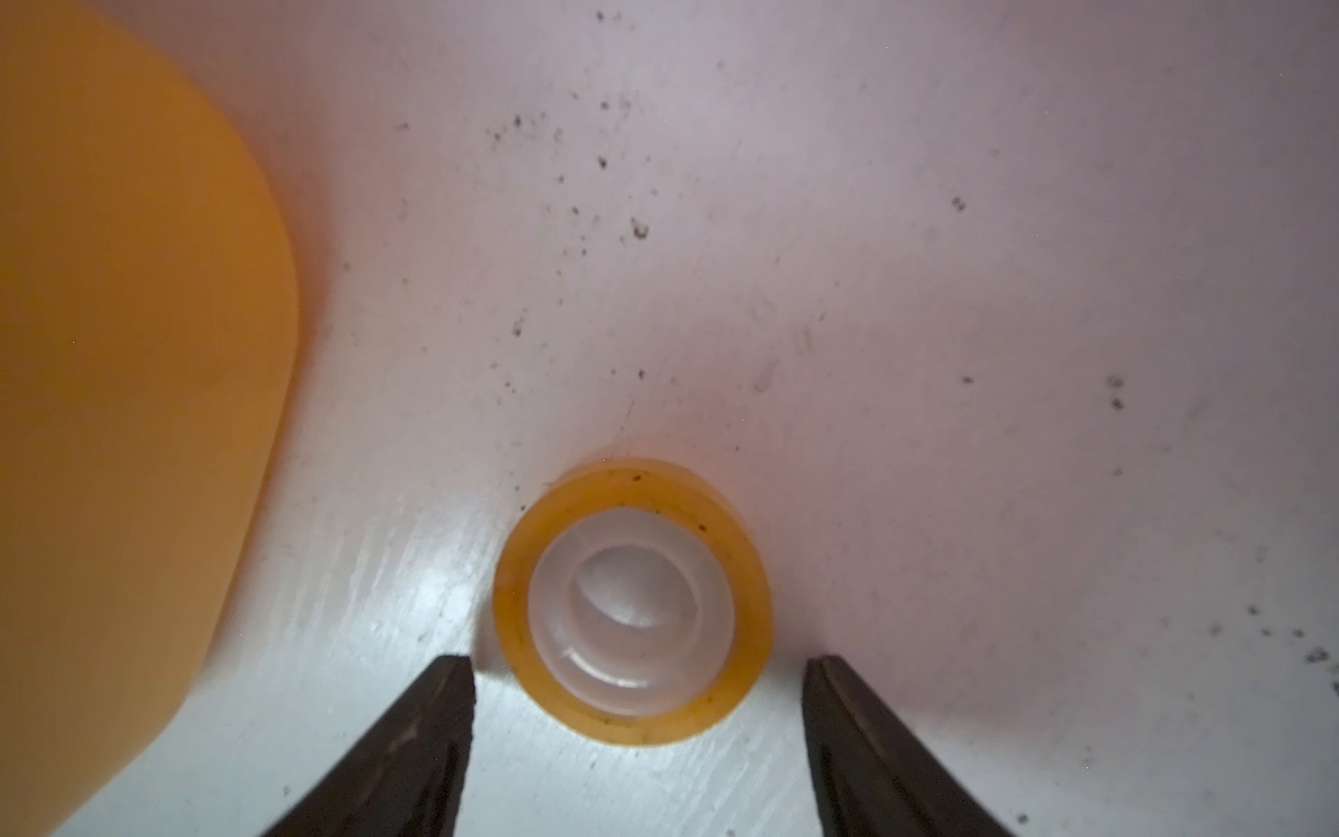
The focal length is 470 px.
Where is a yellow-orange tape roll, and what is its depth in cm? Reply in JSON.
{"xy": [630, 482], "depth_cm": 8.7}
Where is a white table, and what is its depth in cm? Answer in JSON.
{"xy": [942, 290], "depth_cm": 8.2}
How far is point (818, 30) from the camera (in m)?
0.076
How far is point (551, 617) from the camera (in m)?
0.097
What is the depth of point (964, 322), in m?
0.082
